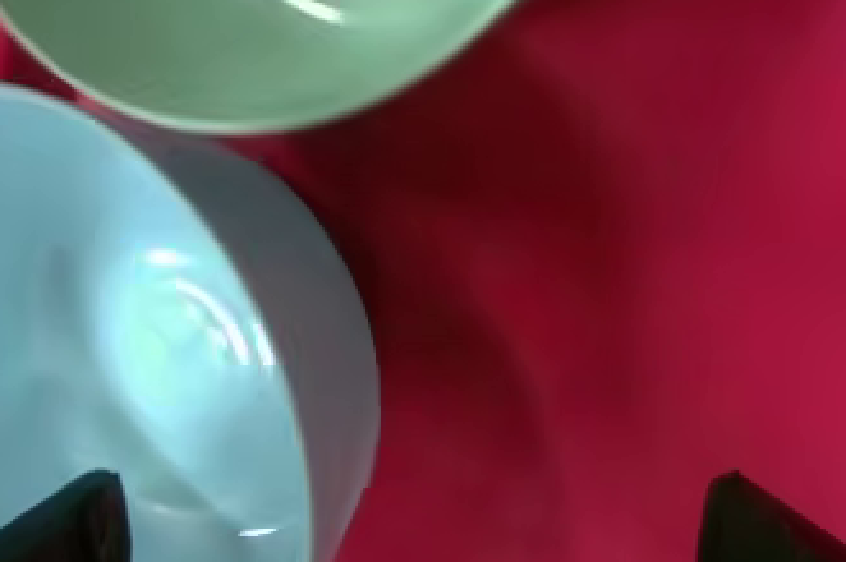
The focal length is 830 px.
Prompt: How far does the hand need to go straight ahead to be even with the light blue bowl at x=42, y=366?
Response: About 80 mm

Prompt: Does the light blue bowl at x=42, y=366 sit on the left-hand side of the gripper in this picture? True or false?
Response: True

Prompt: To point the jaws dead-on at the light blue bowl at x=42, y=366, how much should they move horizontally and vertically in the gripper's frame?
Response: 83 mm to the left, then 36 mm down

